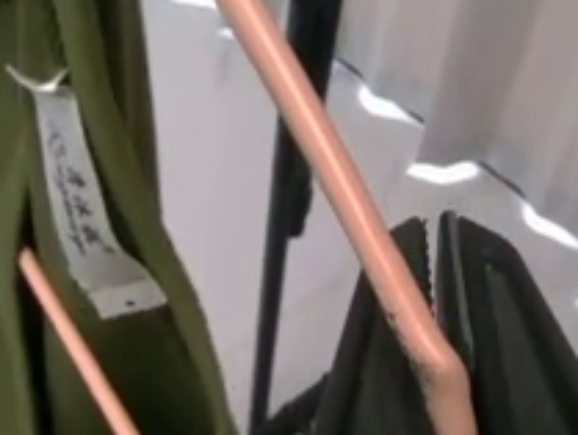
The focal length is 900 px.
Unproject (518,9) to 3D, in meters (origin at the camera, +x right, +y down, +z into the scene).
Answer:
(0.383, -0.342, 1.472)

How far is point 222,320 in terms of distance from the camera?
1432 millimetres

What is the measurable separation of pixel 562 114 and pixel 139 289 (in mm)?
1314

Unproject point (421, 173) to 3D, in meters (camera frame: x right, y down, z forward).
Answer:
(0.257, -0.083, 1.699)

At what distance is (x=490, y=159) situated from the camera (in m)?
1.691

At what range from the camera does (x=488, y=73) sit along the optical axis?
61.49 inches

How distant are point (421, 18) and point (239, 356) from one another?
0.693 metres

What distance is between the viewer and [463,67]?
5.104ft

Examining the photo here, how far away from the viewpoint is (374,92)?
183.4 cm

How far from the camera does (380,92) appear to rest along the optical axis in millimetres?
1821

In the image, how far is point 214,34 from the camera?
192.9 centimetres

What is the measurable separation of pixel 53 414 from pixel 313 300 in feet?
3.727

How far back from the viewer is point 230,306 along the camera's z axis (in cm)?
145.5

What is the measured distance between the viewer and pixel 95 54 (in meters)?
0.255

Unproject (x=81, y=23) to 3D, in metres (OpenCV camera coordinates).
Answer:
(-0.055, -0.052, 0.250)

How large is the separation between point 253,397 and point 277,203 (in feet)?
1.136
